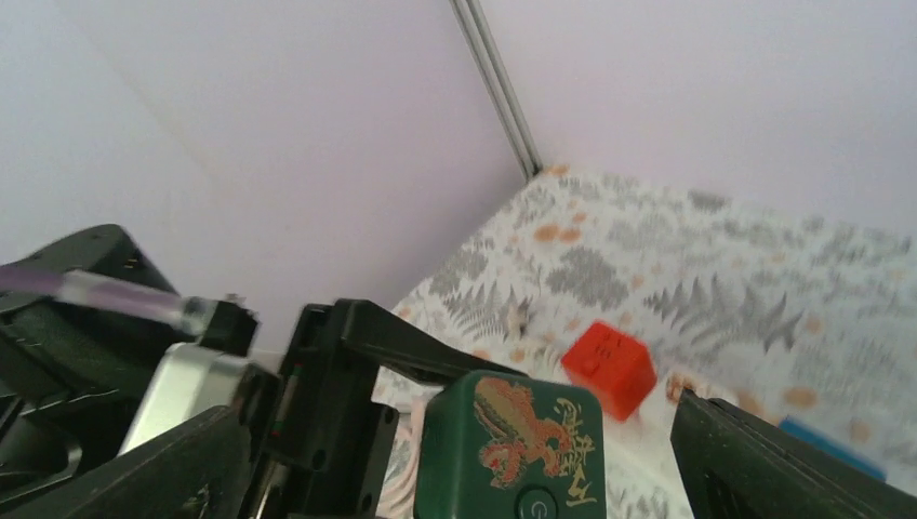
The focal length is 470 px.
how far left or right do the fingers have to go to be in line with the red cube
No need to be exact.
Right by 0.12 m
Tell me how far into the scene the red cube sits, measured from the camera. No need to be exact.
0.42 m
